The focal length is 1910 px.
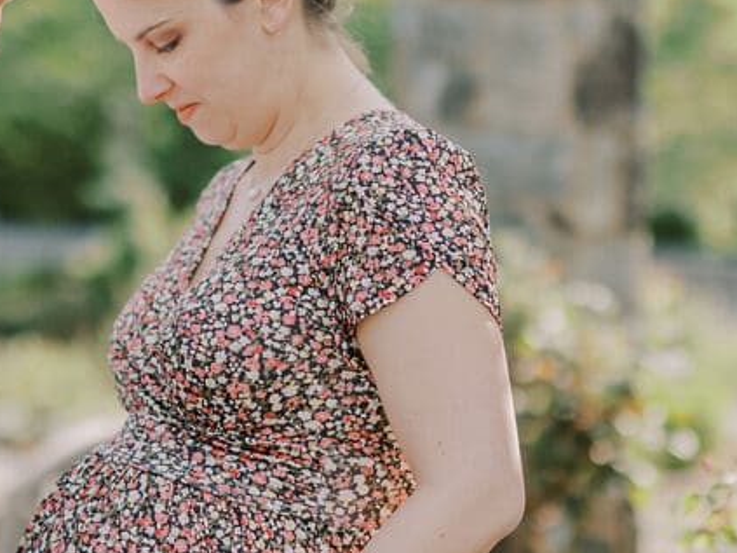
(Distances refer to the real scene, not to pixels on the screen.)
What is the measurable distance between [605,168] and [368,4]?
1613cm

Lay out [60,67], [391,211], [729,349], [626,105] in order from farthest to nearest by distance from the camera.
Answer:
[60,67] > [729,349] > [626,105] > [391,211]

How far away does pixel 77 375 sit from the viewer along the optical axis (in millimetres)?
12760

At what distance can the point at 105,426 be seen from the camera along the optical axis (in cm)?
523

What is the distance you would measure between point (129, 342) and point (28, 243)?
24.4 meters

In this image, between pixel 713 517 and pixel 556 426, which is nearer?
pixel 713 517

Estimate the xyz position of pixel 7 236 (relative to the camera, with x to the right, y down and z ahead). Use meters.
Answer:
(-5.06, -0.56, 26.70)

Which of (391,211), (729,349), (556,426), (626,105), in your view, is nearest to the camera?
(391,211)

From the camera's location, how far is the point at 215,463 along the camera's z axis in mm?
2082

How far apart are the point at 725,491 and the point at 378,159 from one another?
1262 mm

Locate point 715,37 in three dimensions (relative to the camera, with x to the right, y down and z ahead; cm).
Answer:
(430, -296, 2399)

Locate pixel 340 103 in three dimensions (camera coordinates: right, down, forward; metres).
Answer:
(-0.03, -0.20, 2.19)

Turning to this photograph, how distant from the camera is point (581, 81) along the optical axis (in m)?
6.33

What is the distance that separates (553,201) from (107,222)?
64.5 feet

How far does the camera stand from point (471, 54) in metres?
6.28

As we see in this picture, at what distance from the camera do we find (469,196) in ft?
6.71

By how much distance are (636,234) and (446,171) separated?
14.5 ft

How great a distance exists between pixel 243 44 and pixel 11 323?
14975mm

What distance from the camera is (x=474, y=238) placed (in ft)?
6.57

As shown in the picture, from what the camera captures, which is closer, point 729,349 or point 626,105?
point 626,105

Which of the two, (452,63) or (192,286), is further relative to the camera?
(452,63)

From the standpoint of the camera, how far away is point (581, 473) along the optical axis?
17.9ft

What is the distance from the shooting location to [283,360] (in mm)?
2020
